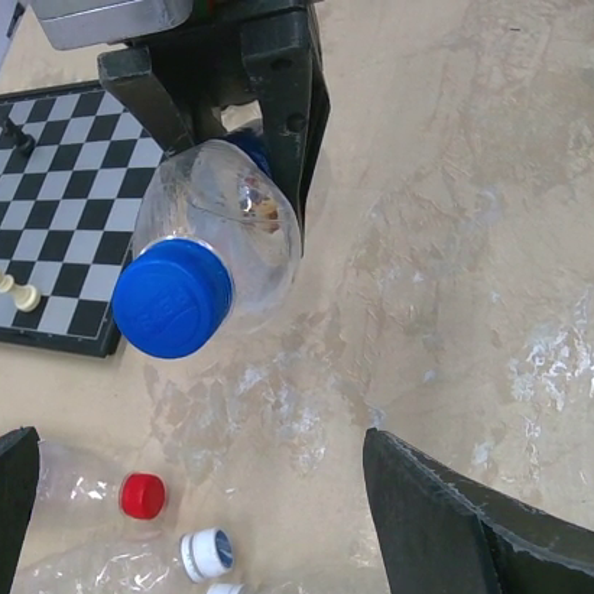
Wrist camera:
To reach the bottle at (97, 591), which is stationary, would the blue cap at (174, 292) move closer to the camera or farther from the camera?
Farther

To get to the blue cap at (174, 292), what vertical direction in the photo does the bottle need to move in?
Up

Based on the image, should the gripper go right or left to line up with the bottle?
Left

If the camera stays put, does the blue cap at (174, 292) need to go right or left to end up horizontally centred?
Right

